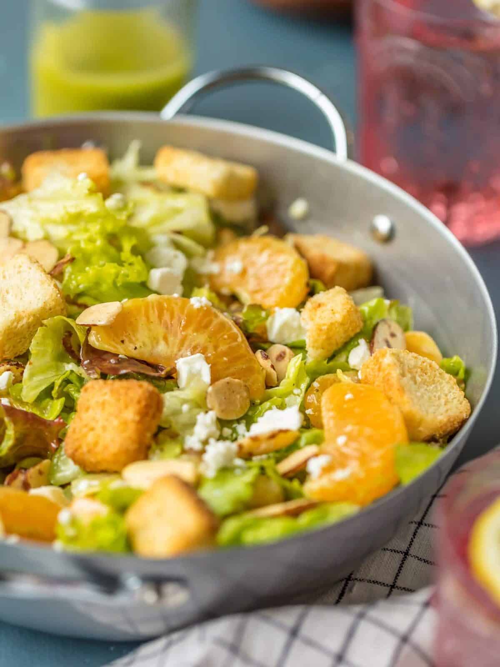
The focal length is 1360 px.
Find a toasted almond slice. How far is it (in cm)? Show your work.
Location: (158, 471)
Opposite edges: (121, 475), (197, 469)
Size in the image = sqrt((197 - 121)^2 + (475 - 469)^2) = 76 px
Real size: about 1.7 cm
Distance from the camera = focal length * real size / size in the image = 1360 * 1.7 / 76 = 30.4 cm
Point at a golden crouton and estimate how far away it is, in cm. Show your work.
Location: (418, 393)
Opposite edges: (374, 354), (459, 426)
Size in the image = sqrt((459 - 374)^2 + (426 - 354)^2) = 111 px
Real size: about 2.8 cm
Distance from the camera = focal length * real size / size in the image = 1360 * 2.8 / 111 = 34.3 cm
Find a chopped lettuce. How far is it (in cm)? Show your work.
Location: (279, 524)
Opposite edges: (216, 536), (358, 510)
Size in the image = sqrt((358 - 216)^2 + (536 - 510)^2) = 144 px
Real size: about 3.2 cm
Distance from the camera = focal length * real size / size in the image = 1360 * 3.2 / 144 = 30.2 cm
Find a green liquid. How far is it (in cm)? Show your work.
Location: (108, 63)
Opposite edges: (32, 73), (191, 53)
Size in the image = sqrt((191 - 32)^2 + (73 - 53)^2) = 160 px
Real size: about 5.9 cm
Distance from the camera = focal length * real size / size in the image = 1360 * 5.9 / 160 = 50.2 cm
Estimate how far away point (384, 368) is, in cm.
33.9
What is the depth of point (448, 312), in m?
0.387
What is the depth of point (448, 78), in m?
0.435
